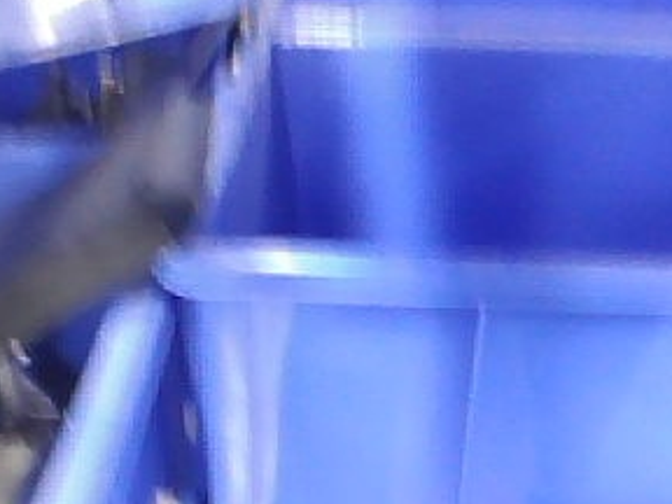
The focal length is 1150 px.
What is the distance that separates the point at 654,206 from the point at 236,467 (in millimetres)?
399

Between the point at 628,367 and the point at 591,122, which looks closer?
the point at 628,367

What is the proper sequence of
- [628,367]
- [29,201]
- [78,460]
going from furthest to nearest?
1. [29,201]
2. [628,367]
3. [78,460]

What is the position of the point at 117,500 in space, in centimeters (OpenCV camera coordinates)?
(-7.9, 9.0, 41.0)

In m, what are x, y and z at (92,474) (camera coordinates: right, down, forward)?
(-0.085, 0.078, 0.396)

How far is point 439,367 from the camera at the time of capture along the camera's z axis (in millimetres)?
515

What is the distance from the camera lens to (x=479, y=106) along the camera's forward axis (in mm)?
785

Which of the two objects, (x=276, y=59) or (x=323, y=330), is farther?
(x=276, y=59)

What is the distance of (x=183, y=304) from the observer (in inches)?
20.45

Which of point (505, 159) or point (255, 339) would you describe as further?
point (505, 159)

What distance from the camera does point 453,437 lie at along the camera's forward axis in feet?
1.748

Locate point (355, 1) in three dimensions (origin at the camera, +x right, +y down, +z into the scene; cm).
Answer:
(1.8, -23.0, 107.2)

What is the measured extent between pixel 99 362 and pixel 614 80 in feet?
1.464

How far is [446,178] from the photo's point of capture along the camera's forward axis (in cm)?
81.2

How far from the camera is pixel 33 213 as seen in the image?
0.603m

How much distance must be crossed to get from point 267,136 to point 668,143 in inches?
10.90

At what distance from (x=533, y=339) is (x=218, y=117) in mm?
214

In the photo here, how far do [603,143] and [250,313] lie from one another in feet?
1.219

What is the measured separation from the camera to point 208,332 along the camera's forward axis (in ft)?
1.693

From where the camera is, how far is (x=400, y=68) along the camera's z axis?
775mm

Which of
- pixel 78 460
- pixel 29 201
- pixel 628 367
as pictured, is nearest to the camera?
pixel 78 460

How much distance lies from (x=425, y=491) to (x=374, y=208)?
1.030 ft

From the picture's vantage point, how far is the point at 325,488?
55.5 centimetres
